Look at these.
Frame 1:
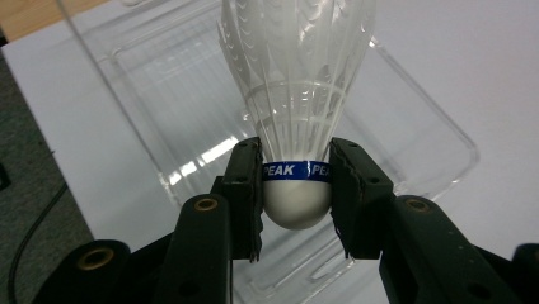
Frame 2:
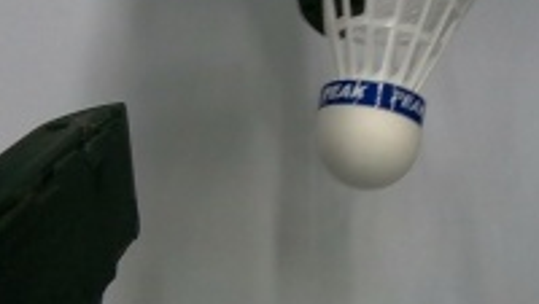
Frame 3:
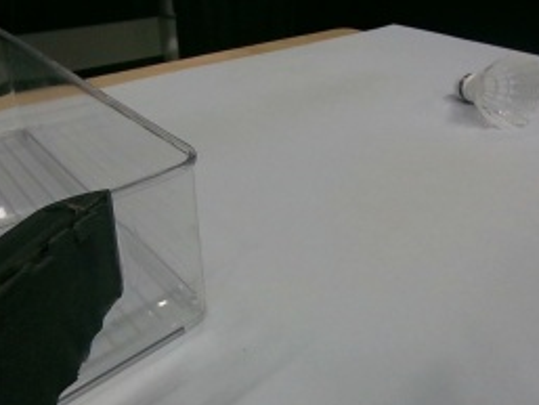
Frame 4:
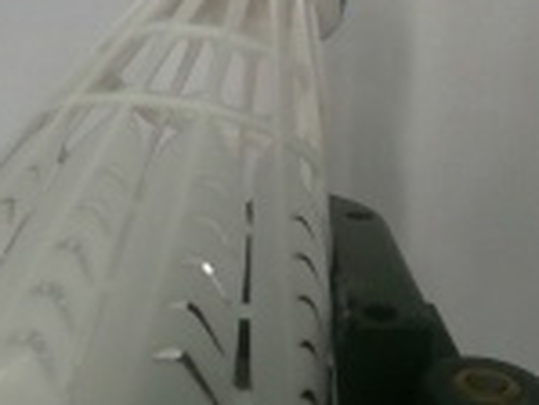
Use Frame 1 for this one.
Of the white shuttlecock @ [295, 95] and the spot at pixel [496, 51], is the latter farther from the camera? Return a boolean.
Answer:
true
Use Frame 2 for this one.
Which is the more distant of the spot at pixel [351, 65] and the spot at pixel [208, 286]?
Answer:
the spot at pixel [208, 286]
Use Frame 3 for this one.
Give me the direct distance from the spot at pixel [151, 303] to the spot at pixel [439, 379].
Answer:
11.4 centimeters
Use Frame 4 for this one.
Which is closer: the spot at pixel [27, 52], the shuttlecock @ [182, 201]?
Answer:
the shuttlecock @ [182, 201]
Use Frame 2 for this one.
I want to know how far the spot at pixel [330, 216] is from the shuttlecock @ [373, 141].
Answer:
10.8 centimeters
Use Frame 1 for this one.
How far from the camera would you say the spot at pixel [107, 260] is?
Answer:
5.8 centimeters
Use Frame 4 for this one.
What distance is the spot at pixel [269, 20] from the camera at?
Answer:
7.2 centimeters
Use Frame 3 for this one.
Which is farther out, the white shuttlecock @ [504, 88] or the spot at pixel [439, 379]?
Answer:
the white shuttlecock @ [504, 88]
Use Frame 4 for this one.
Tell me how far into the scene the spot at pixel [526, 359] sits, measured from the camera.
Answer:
16.6 centimeters
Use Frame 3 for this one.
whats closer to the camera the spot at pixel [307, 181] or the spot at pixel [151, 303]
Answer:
the spot at pixel [151, 303]
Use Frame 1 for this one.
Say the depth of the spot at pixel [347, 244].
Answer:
8.1 centimeters
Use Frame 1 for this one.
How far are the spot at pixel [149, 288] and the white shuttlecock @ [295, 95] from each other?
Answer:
6.8 centimeters
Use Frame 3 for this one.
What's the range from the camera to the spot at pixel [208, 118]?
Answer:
37.5 centimeters
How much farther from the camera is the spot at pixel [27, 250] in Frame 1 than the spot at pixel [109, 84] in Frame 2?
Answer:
51.0 centimeters
